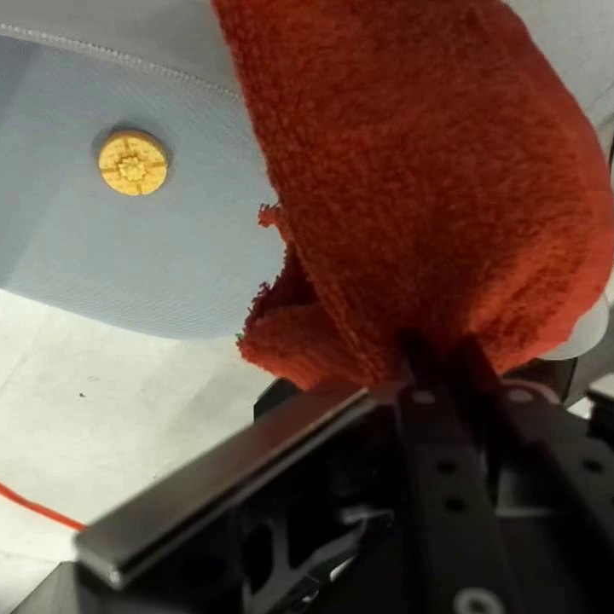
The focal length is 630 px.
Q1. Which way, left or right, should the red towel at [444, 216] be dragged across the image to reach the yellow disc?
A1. Left.

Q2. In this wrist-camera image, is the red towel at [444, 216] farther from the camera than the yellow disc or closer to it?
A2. Closer.

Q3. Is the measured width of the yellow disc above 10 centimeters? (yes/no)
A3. No.

